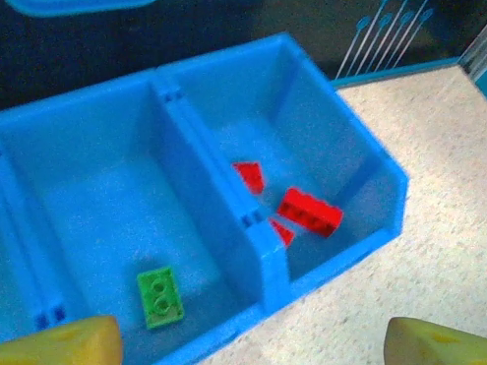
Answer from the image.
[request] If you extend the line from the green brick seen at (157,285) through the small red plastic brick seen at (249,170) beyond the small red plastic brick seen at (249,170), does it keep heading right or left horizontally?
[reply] Right
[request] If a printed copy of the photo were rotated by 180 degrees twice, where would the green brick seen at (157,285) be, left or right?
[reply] Left
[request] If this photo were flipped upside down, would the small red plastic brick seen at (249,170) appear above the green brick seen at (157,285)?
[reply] No
